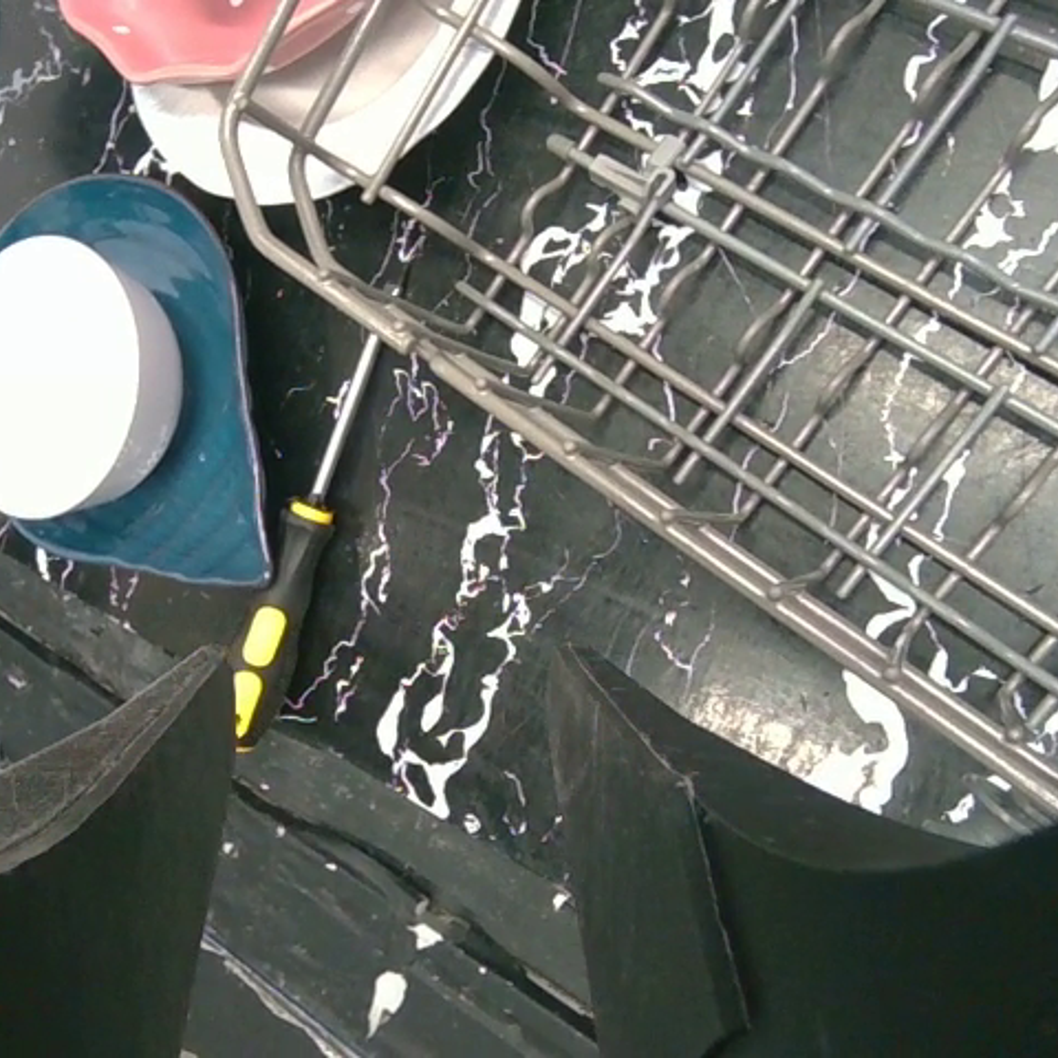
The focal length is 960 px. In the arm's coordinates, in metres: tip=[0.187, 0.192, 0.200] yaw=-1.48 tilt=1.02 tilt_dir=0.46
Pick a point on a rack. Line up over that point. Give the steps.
Rack: pixel (926, 362)
Spot straight below the gripper: (687, 617)
Offset right in the picture ≈ 0.072 m
Offset up in the picture ≈ 0.076 m
Picture right, in the arm's axes = (cos(yaw), sin(yaw)) = (cos(-1.48), sin(-1.48)) = (0.091, -0.996)
Picture up, in the arm's axes = (-sin(yaw), cos(yaw)) = (0.996, 0.091)
Move = offset right × picture right + offset up × picture up = 0.072 × (0.091, -0.996) + 0.076 × (0.996, 0.091) = (0.082, -0.065) m
New position = tip + move = (0.187, 0.192) + (0.082, -0.065) = (0.269, 0.127) m
Distance to move = √(0.082² + (-0.065)²) = 0.105 m
Lined up already (within 0.02 m)? 0.105 ≥ 0.02, so no
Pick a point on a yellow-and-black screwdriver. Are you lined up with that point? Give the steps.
Yellow-and-black screwdriver: pixel (263, 651)
Spot straight below the gripper: (687, 617)
Offset right in the picture ≈ -0.154 m
Offset up in the picture ≈ -0.013 m
Picture right, in the arm's axes = (cos(yaw), sin(yaw)) = (cos(-1.48), sin(-1.48)) = (0.091, -0.996)
Picture up, in the arm's axes = (-sin(yaw), cos(yaw)) = (0.996, 0.091)
Move = offset right × picture right + offset up × picture up = -0.154 × (0.091, -0.996) + (-0.013) × (0.996, 0.091) = (-0.027, 0.152) m
New position = tip + move = (0.187, 0.192) + (-0.027, 0.152) = (0.160, 0.344) m
Distance to move = √((-0.027)² + 0.152²) = 0.154 m
Lined up (within 0.02 m)? 0.154 ≥ 0.02, so no
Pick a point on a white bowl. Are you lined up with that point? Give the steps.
White bowl: pixel (62, 358)
Spot straight below the gripper: (687, 617)
Offset right in the picture ≈ -0.221 m
Offset up in the picture ≈ 0.101 m
Picture right, in the arm's axes = (cos(yaw), sin(yaw)) = (cos(-1.48), sin(-1.48)) = (0.091, -0.996)
Picture up, in the arm's axes = (-sin(yaw), cos(yaw)) = (0.996, 0.091)
Move = offset right × picture right + offset up × picture up = -0.221 × (0.091, -0.996) + 0.101 × (0.996, 0.091) = (0.080, 0.229) m
New position = tip + move = (0.187, 0.192) + (0.080, 0.229) = (0.267, 0.421) m
Distance to move = √(0.080² + 0.229²) = 0.243 m
Lined up (within 0.02 m)? 0.243 ≥ 0.02, so no
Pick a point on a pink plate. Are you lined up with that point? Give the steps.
Pink plate: pixel (186, 42)
Spot straight below the gripper: (687, 617)
Offset right in the picture ≈ -0.164 m
Offset up in the picture ≈ 0.215 m
Picture right, in the arm's axes = (cos(yaw), sin(yaw)) = (cos(-1.48), sin(-1.48)) = (0.091, -0.996)
Picture up, in the arm's axes = (-sin(yaw), cos(yaw)) = (0.996, 0.091)
Move = offset right × picture right + offset up × picture up = -0.164 × (0.091, -0.996) + 0.215 × (0.996, 0.091) = (0.199, 0.183) m
New position = tip + move = (0.187, 0.192) + (0.199, 0.183) = (0.386, 0.375) m
Distance to move = √(0.199² + 0.183²) = 0.270 m
Lined up (within 0.02 m)? 0.270 ≥ 0.02, so no
